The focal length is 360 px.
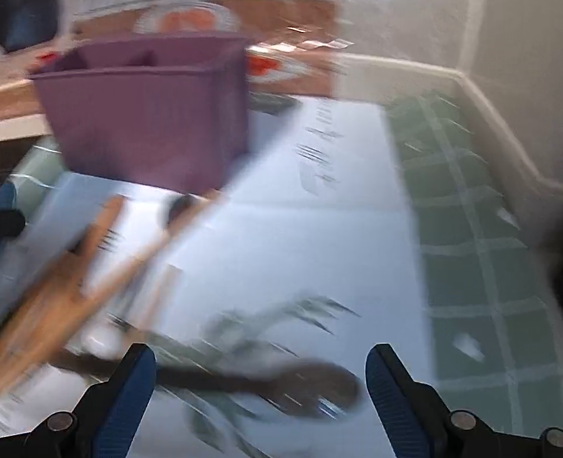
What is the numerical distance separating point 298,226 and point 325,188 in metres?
0.05

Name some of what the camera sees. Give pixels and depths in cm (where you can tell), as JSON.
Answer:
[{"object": "white mat", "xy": [349, 219], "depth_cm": 25.2}, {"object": "green tiled cloth", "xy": [470, 266], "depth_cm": 21.5}, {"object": "wall", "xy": [524, 4]}, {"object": "dark spoon", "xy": [262, 384], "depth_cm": 17.1}]

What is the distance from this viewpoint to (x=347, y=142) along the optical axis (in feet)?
1.06

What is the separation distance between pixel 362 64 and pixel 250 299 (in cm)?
28.4

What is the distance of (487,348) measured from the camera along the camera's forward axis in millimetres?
176

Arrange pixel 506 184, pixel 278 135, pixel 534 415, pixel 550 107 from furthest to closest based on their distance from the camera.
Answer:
pixel 278 135 > pixel 506 184 > pixel 550 107 > pixel 534 415

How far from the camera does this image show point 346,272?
221 mm

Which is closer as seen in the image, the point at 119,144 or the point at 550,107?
the point at 550,107

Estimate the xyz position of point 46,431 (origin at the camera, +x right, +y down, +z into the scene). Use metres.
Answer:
(-0.051, 0.043, 0.056)

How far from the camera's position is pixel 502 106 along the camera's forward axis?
0.27 m

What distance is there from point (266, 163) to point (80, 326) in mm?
193

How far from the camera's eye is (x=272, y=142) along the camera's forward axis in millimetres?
321

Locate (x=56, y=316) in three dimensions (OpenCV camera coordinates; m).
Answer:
(-0.142, 0.054, 0.189)

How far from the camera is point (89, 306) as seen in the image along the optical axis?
19.6cm

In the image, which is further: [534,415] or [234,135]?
[234,135]

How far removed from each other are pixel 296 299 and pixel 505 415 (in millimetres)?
141

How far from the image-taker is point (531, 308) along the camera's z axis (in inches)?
7.24

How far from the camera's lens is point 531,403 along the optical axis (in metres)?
0.14
